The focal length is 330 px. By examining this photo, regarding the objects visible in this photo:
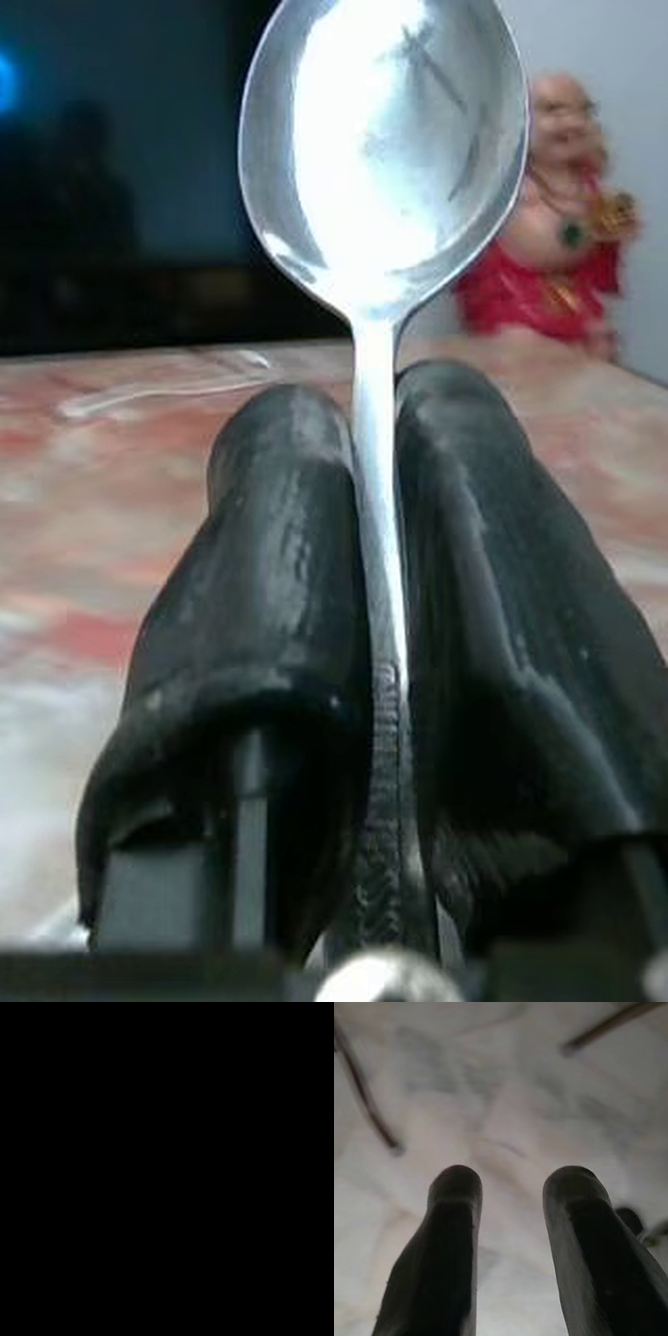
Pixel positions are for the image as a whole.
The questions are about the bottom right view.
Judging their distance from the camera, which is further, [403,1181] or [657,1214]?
[403,1181]

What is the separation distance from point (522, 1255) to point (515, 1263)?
0.021m

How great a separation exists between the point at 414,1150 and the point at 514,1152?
20.2 centimetres

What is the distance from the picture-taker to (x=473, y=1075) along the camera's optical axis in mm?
662

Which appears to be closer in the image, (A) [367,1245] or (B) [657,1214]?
(B) [657,1214]

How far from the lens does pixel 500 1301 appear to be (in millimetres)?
634

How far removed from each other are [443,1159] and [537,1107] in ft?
0.682

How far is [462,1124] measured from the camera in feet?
2.132

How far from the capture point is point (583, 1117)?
0.619 meters

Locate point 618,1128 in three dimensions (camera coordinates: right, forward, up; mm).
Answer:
(212, 610, 73)

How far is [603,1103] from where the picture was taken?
0.616 m

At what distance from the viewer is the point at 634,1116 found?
0.607 m

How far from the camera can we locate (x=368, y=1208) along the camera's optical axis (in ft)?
2.241

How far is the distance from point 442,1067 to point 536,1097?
0.678 feet

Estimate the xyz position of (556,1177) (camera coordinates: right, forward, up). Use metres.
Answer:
(0.016, 0.100, -0.003)

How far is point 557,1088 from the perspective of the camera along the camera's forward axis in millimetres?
630

